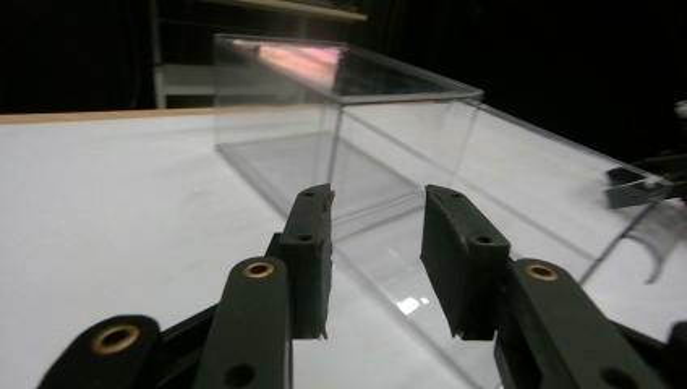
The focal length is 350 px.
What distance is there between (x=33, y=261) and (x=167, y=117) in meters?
0.255

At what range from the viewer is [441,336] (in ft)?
0.691

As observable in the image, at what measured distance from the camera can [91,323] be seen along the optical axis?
0.180m

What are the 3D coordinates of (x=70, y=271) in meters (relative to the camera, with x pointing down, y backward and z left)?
(0.045, -0.206, 0.161)

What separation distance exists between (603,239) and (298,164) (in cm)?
31.1

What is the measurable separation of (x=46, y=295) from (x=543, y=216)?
0.412m

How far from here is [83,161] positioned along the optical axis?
0.309m

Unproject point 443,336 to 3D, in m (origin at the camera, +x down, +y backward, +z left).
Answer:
(0.085, -0.211, -0.060)

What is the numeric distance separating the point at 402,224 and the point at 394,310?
9.8 centimetres

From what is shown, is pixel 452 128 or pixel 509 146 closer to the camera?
pixel 452 128

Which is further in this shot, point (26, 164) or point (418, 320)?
point (26, 164)

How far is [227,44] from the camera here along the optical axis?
0.985ft

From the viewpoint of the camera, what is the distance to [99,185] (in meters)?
0.282

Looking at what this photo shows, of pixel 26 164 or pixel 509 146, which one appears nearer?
pixel 26 164

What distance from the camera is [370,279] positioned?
243 mm

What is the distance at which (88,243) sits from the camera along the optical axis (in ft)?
0.742

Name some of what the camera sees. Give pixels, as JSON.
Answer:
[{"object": "box", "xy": [389, 120]}]

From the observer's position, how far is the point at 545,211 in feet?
1.236
